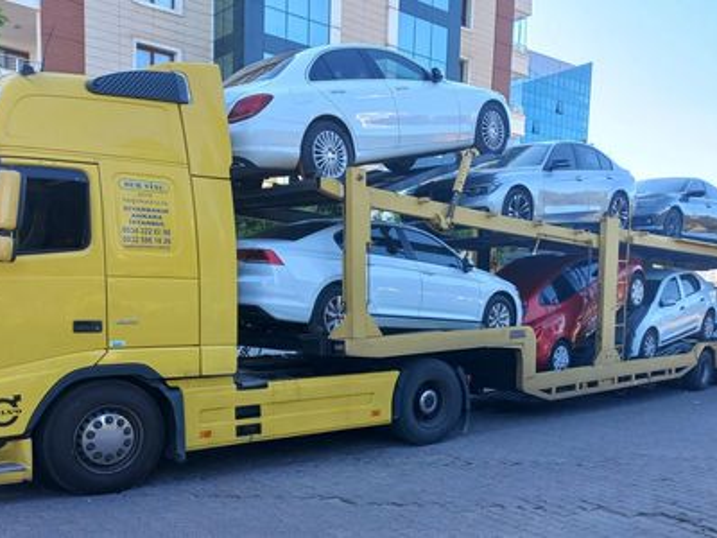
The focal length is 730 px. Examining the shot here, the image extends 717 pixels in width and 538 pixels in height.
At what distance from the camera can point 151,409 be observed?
5.73 meters

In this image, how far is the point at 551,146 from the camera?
9.86 metres

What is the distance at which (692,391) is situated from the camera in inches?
487

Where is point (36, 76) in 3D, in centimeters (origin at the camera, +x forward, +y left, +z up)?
(547, 237, 142)

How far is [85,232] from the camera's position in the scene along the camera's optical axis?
215 inches

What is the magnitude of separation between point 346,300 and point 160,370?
1.86m

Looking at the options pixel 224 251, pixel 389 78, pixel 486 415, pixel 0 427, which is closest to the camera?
pixel 0 427

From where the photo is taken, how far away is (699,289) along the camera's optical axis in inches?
497

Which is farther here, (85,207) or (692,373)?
(692,373)

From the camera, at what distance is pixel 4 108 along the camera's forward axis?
207 inches

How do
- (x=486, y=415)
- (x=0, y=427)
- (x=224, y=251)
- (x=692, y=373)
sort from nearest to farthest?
(x=0, y=427)
(x=224, y=251)
(x=486, y=415)
(x=692, y=373)

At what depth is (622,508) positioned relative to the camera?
215 inches

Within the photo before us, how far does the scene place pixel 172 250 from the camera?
5.78 metres

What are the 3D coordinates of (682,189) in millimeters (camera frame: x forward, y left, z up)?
(12482, -5603, 1382)

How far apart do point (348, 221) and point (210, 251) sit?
139 centimetres

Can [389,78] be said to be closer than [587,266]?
Yes

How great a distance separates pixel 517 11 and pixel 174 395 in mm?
29055

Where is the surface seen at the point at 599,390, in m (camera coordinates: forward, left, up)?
(9.87, -3.29, -1.65)

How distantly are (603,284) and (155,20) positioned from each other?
1515 centimetres

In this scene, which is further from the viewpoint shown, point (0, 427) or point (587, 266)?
point (587, 266)

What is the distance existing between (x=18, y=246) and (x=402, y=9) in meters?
21.6

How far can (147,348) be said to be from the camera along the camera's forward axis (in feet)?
18.7

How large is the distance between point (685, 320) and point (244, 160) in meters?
8.84
